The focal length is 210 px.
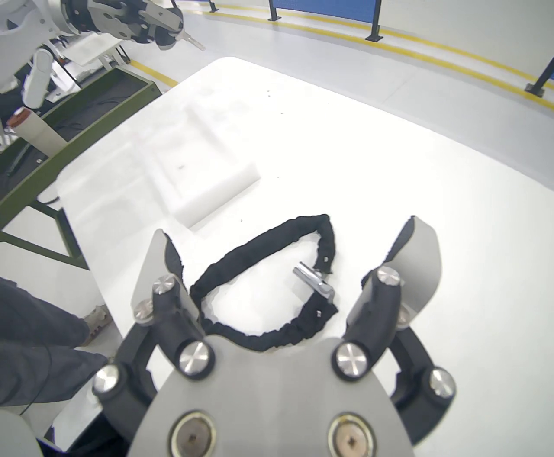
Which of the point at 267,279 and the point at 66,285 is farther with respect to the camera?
the point at 66,285

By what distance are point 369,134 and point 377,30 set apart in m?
2.586

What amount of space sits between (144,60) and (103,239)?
3.470 m

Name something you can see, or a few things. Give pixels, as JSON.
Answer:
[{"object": "green-framed cart", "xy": [78, 129]}]

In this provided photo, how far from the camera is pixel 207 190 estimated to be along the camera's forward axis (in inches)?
12.73

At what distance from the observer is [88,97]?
0.731 meters

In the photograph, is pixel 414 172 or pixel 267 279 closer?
pixel 267 279

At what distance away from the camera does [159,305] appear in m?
0.077

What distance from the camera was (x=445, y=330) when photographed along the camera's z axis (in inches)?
9.07

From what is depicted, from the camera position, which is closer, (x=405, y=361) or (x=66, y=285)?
(x=405, y=361)

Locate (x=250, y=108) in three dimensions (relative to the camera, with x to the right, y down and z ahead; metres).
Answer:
(-0.060, -0.259, 0.472)

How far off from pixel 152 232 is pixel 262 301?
23.1cm

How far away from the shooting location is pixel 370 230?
302 mm

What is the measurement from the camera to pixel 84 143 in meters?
0.572

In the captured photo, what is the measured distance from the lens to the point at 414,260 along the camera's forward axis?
0.258ft

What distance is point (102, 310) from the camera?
3.660 ft

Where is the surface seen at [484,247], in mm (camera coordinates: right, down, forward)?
(279, 36, 264)

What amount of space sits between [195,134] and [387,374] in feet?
1.662
